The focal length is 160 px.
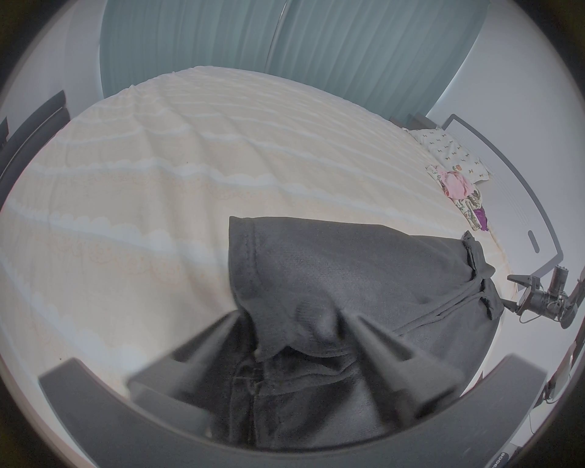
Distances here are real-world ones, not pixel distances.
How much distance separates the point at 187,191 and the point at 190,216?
0.027 metres

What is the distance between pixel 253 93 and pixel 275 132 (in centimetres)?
26.6

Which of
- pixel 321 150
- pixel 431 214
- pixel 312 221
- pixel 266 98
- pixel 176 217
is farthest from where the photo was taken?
pixel 266 98

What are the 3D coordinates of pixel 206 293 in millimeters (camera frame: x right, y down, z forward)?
(-50, 35, 82)

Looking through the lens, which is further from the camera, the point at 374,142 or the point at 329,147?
the point at 374,142

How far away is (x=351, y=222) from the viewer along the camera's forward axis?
0.156 metres

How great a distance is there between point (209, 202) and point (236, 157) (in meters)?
0.067

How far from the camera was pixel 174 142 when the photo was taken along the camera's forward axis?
0.140m

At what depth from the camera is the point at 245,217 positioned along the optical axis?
11.9 centimetres

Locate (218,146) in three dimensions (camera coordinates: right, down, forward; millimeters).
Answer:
(-83, -100, 155)

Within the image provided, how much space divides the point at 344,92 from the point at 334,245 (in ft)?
5.274

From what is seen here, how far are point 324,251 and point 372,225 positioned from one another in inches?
3.20

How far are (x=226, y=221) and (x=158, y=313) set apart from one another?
7.5 cm

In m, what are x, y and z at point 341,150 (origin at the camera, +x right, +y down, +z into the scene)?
(0.088, -0.148, 0.252)

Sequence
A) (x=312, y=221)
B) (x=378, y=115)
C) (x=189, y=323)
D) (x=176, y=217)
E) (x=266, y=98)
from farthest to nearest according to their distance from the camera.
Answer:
1. (x=378, y=115)
2. (x=266, y=98)
3. (x=312, y=221)
4. (x=176, y=217)
5. (x=189, y=323)

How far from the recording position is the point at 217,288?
0.086 m

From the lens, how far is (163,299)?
7.2 centimetres

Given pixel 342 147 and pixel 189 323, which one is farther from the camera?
pixel 342 147

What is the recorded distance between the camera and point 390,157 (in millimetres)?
342

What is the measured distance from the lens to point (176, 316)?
0.070 m

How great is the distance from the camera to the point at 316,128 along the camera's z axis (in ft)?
0.914

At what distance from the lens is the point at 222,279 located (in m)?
0.090

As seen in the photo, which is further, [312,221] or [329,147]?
[329,147]
